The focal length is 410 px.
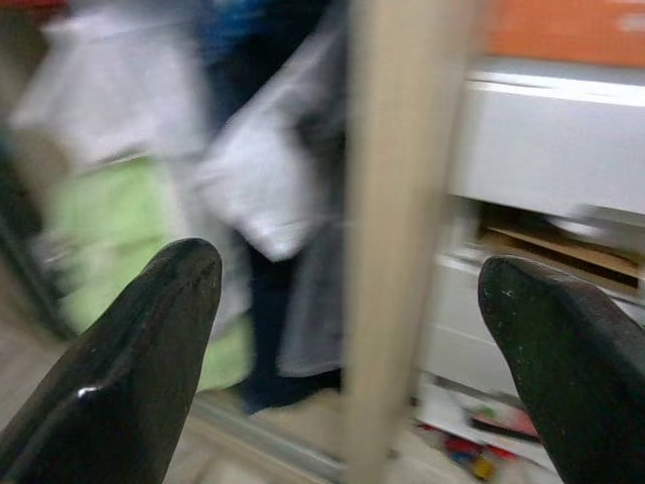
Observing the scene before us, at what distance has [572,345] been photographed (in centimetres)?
6.8

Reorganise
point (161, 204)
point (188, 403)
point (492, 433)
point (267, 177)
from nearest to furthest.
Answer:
point (188, 403), point (267, 177), point (161, 204), point (492, 433)

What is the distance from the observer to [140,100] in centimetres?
47.7

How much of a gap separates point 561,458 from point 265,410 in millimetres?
723

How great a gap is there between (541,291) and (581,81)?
0.454 metres

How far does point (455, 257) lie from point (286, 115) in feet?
1.190

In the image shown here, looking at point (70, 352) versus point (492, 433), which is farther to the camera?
point (492, 433)

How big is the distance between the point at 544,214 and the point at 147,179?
49.4 centimetres

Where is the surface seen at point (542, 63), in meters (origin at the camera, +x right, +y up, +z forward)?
(0.233, 0.189, 0.432)

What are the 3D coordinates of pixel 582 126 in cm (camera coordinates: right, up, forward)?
(27.4, 12.1, 43.2)

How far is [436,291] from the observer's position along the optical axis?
661mm

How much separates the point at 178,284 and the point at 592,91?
488 mm

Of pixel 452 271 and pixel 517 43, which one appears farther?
pixel 452 271

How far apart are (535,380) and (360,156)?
207 millimetres

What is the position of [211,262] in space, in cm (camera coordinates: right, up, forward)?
(-2.6, -0.5, 9.5)

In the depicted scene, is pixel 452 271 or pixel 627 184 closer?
pixel 627 184

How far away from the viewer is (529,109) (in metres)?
0.442

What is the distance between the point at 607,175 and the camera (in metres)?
0.449

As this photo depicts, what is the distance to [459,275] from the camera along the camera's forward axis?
62.3 centimetres

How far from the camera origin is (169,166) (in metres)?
0.492

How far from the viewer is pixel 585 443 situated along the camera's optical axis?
66 mm

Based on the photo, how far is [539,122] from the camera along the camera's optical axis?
0.446m

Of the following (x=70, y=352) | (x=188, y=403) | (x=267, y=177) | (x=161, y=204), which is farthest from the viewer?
(x=161, y=204)
